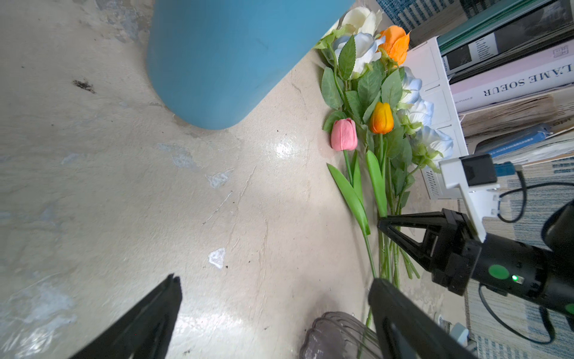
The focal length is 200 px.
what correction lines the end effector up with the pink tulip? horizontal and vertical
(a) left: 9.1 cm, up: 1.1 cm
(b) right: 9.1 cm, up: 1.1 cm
(b)

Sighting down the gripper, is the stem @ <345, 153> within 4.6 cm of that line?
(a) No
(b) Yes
(a)

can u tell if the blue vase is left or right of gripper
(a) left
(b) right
(a)

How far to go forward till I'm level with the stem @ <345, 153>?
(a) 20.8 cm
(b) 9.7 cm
(a)

